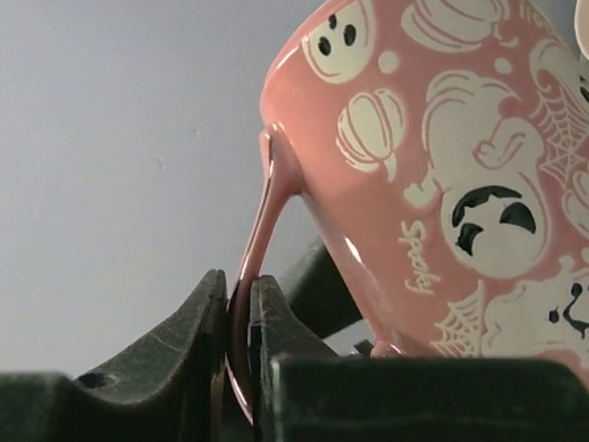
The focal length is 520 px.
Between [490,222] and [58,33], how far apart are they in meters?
0.548

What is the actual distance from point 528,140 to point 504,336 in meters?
0.044

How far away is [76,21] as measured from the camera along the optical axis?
536 millimetres

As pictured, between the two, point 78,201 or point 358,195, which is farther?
point 78,201

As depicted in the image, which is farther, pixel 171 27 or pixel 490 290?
pixel 171 27

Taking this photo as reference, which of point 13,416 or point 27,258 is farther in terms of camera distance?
point 27,258

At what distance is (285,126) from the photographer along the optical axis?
0.458 ft

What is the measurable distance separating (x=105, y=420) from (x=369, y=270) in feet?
0.346

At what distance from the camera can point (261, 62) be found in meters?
0.570

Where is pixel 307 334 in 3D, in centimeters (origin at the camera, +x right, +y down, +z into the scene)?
(0.2, 2.1, 9.8)

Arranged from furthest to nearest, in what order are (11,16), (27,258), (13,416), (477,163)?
(27,258) > (11,16) > (477,163) > (13,416)

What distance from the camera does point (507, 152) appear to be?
11.8cm

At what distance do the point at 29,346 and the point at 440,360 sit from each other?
65.0cm

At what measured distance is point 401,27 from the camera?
0.121m

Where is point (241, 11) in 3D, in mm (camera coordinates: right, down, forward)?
(-57, -227, 559)

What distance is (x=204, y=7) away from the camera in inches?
21.80

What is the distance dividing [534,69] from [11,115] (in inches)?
22.00

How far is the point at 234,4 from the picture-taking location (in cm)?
55.7

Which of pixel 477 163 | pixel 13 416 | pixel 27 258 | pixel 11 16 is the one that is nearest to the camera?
pixel 13 416

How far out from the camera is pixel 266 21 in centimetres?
56.4

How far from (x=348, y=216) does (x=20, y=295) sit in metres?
0.555

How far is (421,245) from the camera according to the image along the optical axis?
124mm

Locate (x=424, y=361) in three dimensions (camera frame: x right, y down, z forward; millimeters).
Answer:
(9, 10, 36)
